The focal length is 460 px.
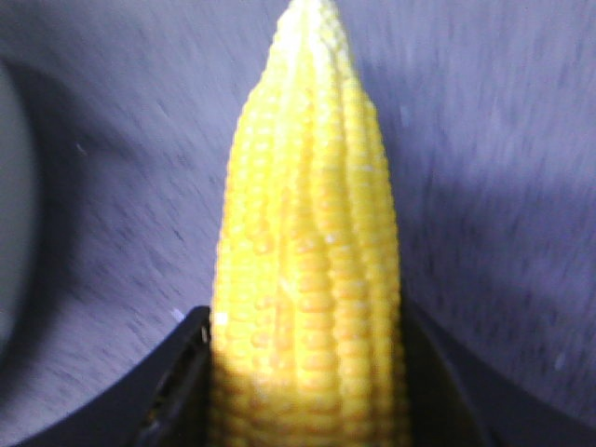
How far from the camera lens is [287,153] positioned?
0.329ft

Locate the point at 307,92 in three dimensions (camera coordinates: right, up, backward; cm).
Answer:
(0.3, 2.8, -10.6)

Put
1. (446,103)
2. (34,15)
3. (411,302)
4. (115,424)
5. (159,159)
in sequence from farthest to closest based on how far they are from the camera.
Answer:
(34,15), (159,159), (446,103), (411,302), (115,424)

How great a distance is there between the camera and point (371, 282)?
93 mm

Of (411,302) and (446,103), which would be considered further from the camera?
(446,103)

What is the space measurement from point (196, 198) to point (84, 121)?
7.6 centimetres

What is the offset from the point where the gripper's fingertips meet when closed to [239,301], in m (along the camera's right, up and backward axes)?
(-0.014, 0.014, 0.024)

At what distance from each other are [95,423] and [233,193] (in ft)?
0.18

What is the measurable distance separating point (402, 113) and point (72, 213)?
15.9 centimetres

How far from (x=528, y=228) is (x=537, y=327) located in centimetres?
3.6

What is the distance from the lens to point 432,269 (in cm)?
17.7

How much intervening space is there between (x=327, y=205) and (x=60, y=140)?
0.19 meters

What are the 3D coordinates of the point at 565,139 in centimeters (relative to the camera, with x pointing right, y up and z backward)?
(10.4, 2.8, -17.7)

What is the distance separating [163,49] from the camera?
23.0 centimetres

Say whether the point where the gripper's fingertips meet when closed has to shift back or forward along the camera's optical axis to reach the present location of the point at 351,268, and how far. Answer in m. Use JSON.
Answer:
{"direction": "back", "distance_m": 0.025}

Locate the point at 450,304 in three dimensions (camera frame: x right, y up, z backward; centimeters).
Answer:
(5.8, -3.4, -17.3)

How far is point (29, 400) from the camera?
0.662 feet

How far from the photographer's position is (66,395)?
19.9 centimetres

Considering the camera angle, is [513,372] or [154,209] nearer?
[513,372]

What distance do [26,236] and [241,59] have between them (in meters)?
0.12

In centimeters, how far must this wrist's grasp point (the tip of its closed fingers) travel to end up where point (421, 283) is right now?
7.6

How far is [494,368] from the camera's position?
0.540ft

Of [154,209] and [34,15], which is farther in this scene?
[34,15]

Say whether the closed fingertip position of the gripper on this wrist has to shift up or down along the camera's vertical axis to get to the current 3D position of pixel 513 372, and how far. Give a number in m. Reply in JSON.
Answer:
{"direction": "down", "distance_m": 0.024}

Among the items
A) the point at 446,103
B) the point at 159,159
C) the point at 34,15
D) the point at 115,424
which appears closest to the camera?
the point at 115,424

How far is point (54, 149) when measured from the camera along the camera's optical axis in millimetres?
231

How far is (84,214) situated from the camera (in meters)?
0.22
